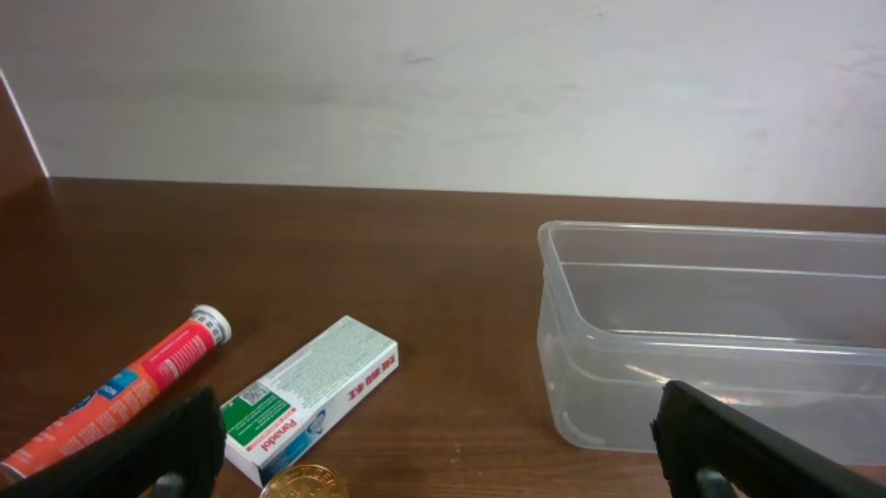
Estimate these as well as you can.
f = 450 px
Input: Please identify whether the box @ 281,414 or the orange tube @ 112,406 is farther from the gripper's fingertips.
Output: the orange tube
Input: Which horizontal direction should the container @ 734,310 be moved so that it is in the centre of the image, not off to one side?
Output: left
